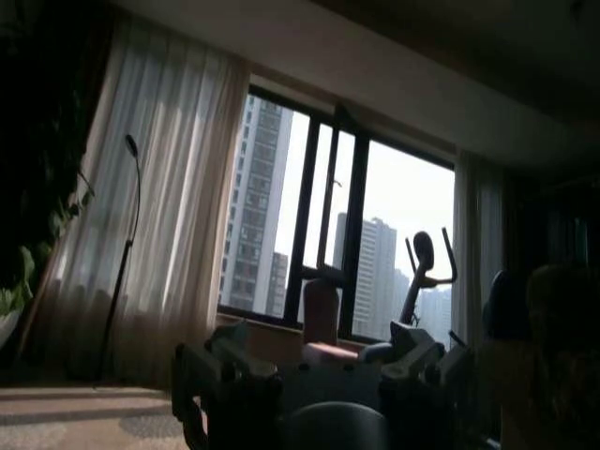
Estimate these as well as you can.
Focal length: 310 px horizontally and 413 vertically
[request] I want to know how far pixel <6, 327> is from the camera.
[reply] 172cm.
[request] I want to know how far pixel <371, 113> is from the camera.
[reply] 321cm.
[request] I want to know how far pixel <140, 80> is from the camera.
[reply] 269cm.
